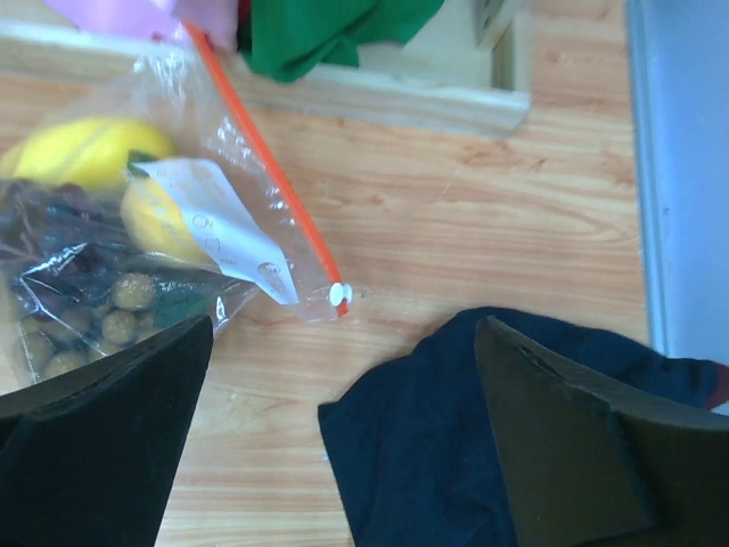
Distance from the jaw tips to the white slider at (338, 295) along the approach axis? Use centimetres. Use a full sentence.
For the fingertips to be even with the white slider at (338, 295), the arm must advance 10.3 centimetres.
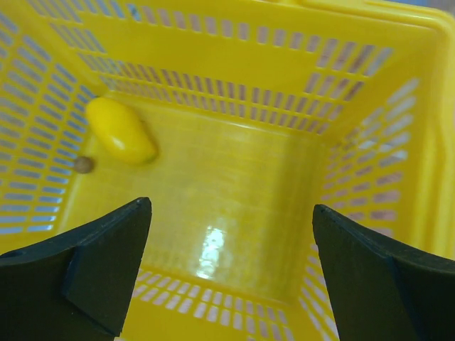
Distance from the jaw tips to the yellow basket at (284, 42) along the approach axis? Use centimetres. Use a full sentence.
For the fingertips to be even with the yellow basket at (284, 42), the arm must advance 17.4 centimetres.
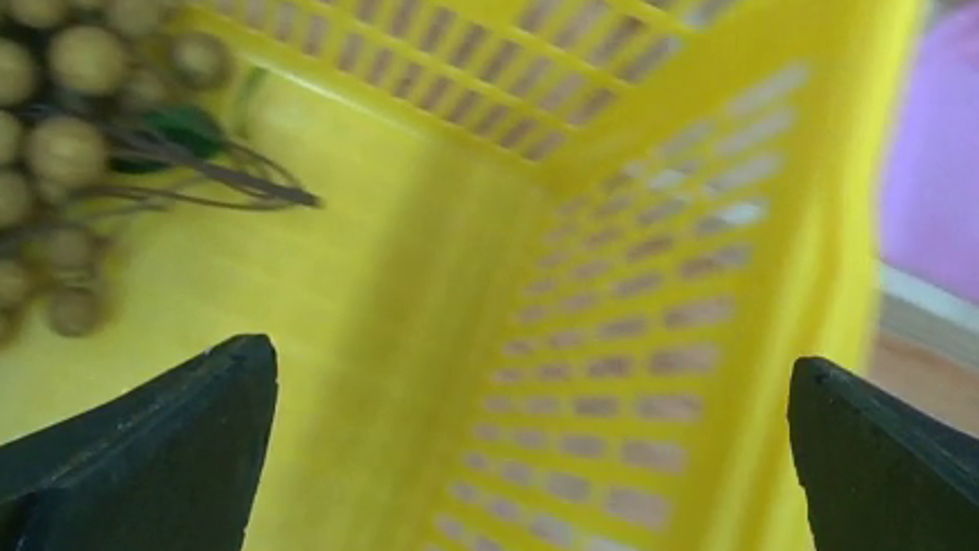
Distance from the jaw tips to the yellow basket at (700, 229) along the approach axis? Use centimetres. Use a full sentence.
For the fingertips to be even with the yellow basket at (700, 229), the arm must advance 11.2 centimetres.
